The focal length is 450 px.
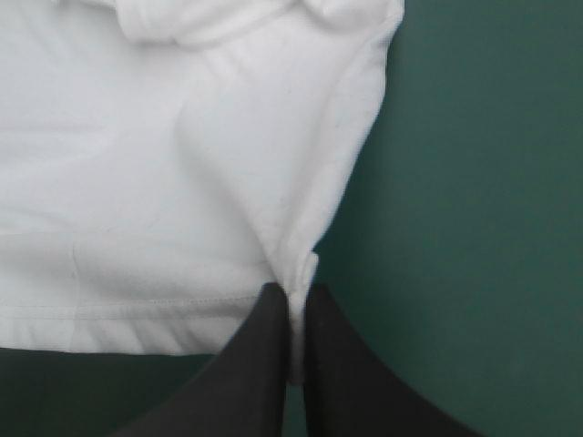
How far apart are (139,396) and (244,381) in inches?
12.30

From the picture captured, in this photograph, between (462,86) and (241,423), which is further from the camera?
(462,86)

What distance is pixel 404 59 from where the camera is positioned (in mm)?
356

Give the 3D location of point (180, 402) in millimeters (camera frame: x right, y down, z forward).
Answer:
(-16, 30, 66)

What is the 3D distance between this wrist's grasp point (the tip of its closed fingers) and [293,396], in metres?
0.238

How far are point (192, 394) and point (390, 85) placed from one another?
0.323 metres

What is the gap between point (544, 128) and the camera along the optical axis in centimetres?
33.3

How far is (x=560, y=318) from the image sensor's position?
0.316 m

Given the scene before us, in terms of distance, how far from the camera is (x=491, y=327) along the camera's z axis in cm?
32.2

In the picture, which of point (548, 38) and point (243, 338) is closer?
point (243, 338)

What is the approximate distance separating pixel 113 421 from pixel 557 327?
1.080 feet

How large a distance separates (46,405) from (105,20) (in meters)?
0.319

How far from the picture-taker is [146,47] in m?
0.387

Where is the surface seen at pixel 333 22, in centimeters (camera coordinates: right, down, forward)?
(3.5, -14.0, 36.2)

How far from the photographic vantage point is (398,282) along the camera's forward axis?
1.100 ft

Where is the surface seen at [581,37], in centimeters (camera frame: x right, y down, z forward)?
(21.5, -11.8, 33.6)

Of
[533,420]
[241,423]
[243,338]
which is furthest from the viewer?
[533,420]

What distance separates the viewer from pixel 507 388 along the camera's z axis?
0.314 meters

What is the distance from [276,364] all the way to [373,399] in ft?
0.067

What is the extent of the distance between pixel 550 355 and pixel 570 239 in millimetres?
82

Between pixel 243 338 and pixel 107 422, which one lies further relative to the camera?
pixel 107 422

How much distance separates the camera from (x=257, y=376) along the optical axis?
0.249 feet

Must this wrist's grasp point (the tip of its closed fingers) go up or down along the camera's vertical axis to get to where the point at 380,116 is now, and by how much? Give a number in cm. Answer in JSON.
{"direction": "up", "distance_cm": 9.6}

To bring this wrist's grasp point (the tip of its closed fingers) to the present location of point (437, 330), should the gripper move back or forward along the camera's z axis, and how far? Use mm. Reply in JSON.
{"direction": "forward", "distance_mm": 204}

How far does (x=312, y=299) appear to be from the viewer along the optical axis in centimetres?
10.7

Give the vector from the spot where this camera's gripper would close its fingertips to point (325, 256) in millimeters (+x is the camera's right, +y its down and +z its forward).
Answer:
(26, 13, 223)

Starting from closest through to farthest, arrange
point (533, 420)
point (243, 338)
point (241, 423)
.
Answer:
point (241, 423)
point (243, 338)
point (533, 420)
